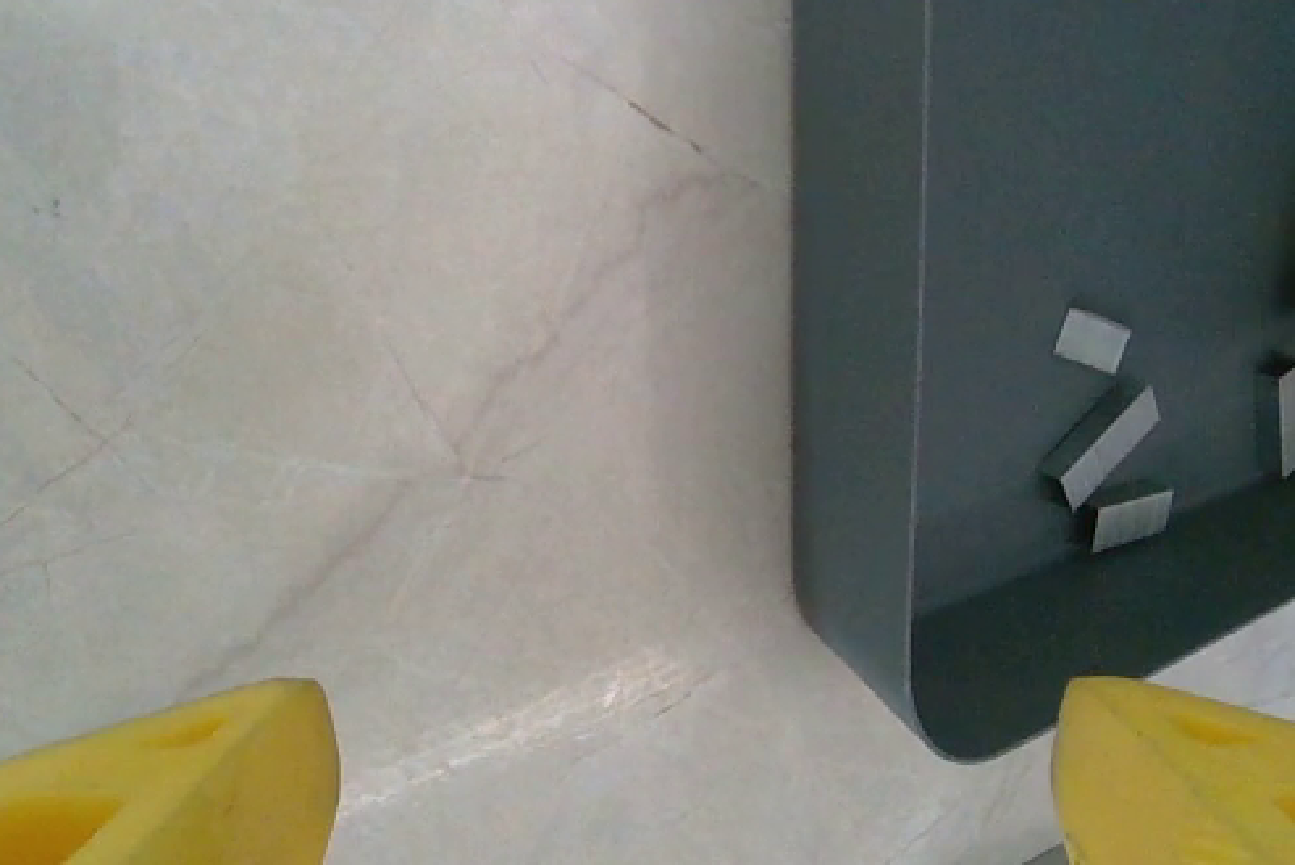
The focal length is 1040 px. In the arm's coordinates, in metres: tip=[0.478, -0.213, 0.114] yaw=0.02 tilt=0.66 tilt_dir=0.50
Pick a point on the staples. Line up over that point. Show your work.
Staples: pixel (1101, 445)
Where the gripper would land: (378, 487)
Error right in the image ≈ 0.174 m
Error up in the image ≈ -0.018 m (measured in the arm's xy plane; from this camera angle, the point appears above the landing spot)
Image right, in the arm's axes = (cos(yaw), sin(yaw)) = (cos(0.02), sin(0.02)) = (1.000, 0.020)
Image up, in the arm's axes = (-sin(yaw), cos(yaw)) = (-0.020, 1.000)
Move = error right * image right + error up * image up = 0.174 * (1.000, 0.020) + (-0.018) * (-0.020, 1.000) = (0.174, -0.015) m
Goal = tip + move = (0.478, -0.213) + (0.174, -0.015) = (0.652, -0.228) m
Length of the move = sqrt(0.174^2 + (-0.015)^2) = 0.175 m
Lined up already (within 0.02 m)? 0.175 >= 0.02, so no
